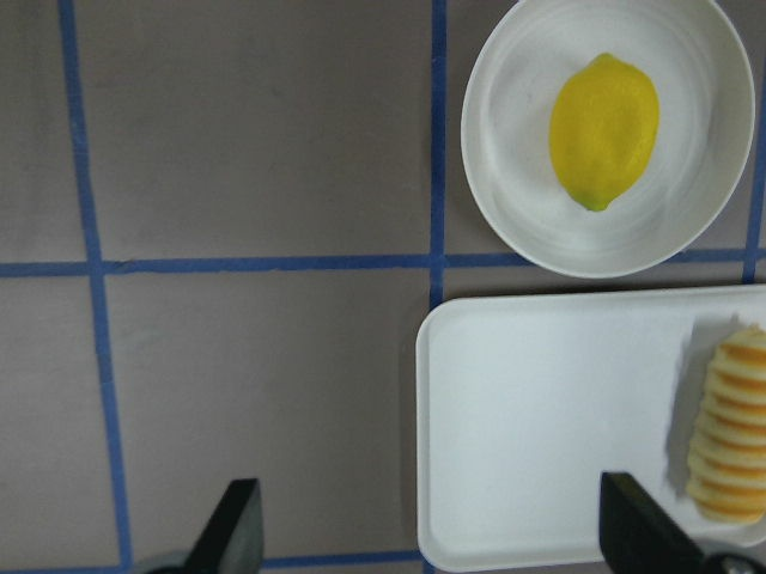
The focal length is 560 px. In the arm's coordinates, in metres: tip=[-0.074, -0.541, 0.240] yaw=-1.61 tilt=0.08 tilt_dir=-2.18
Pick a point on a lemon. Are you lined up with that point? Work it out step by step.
Lemon: pixel (605, 118)
Spot straight below the gripper: (378, 313)
Gap right in the picture ≈ 0.133 m
Gap up in the picture ≈ 0.126 m
Picture right, in the arm's axes = (cos(yaw), sin(yaw)) = (cos(-1.61), sin(-1.61)) = (-0.039, -0.999)
Picture up, in the arm's axes = (-sin(yaw), cos(yaw)) = (0.999, -0.039)
Move = gap right × picture right + gap up × picture up = 0.133 × (-0.039, -0.999) + 0.126 × (0.999, -0.039) = (0.121, -0.138) m
New position = tip + move = (-0.074, -0.541) + (0.121, -0.138) = (0.047, -0.679) m
Distance to move = √(0.121² + (-0.138)²) = 0.184 m
Lined up (within 0.02 m)? 0.184 ≥ 0.02, so no
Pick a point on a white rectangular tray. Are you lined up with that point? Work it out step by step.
White rectangular tray: pixel (546, 391)
Spot straight below the gripper: (378, 313)
Gap right in the picture ≈ 0.127 m
Gap up in the picture ≈ -0.066 m
Picture right, in the arm's axes = (cos(yaw), sin(yaw)) = (cos(-1.61), sin(-1.61)) = (-0.039, -0.999)
Picture up, in the arm's axes = (-sin(yaw), cos(yaw)) = (0.999, -0.039)
Move = gap right × picture right + gap up × picture up = 0.127 × (-0.039, -0.999) + (-0.066) × (0.999, -0.039) = (-0.071, -0.124) m
New position = tip + move = (-0.074, -0.541) + (-0.071, -0.124) = (-0.145, -0.665) m
Distance to move = √((-0.071)² + (-0.124)²) = 0.143 m
Lined up (within 0.02 m)? 0.143 ≥ 0.02, so no
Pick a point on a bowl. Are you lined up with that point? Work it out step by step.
Bowl: pixel (685, 42)
Spot straight below the gripper: (378, 313)
Gap right in the picture ≈ 0.209 m
Gap up in the picture ≈ 0.182 m
Picture right, in the arm's axes = (cos(yaw), sin(yaw)) = (cos(-1.61), sin(-1.61)) = (-0.039, -0.999)
Picture up, in the arm's axes = (-sin(yaw), cos(yaw)) = (0.999, -0.039)
Move = gap right × picture right + gap up × picture up = 0.209 × (-0.039, -0.999) + 0.182 × (0.999, -0.039) = (0.174, -0.216) m
New position = tip + move = (-0.074, -0.541) + (0.174, -0.216) = (0.100, -0.757) m
Distance to move = √(0.174² + (-0.216)²) = 0.277 m
Lined up (within 0.02 m)? 0.277 ≥ 0.02, so no
